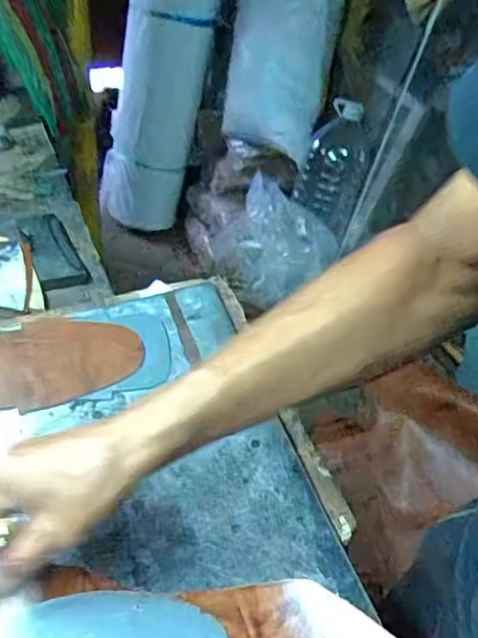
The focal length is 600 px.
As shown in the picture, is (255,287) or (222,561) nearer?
(222,561)

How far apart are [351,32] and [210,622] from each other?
1.993 meters

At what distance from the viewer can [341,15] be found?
1964 millimetres

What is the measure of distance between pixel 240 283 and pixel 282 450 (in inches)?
55.25

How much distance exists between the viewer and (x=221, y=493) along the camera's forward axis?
0.457 m

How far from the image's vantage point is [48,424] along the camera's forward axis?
499 millimetres

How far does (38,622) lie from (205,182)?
2.161 meters

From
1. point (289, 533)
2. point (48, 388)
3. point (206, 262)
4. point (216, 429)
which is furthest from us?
point (206, 262)

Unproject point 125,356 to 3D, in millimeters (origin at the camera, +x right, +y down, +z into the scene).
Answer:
(-105, 35, 551)

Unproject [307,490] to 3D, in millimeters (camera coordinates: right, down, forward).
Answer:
(53, 134, 460)

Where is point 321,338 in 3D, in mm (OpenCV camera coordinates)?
(50, 13, 374)

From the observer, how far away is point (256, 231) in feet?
6.218

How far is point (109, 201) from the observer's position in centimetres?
247.4

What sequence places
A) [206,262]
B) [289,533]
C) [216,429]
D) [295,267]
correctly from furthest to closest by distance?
[206,262], [295,267], [289,533], [216,429]

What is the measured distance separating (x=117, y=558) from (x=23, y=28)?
93.4 centimetres

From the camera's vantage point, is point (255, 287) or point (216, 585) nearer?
point (216, 585)

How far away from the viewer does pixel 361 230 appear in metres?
1.913

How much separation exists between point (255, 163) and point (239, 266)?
38.0cm

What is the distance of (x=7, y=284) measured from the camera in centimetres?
64.1

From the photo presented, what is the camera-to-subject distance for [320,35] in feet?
6.376

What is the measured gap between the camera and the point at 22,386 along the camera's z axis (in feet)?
1.714

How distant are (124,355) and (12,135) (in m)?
0.603

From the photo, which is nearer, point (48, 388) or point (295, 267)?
point (48, 388)
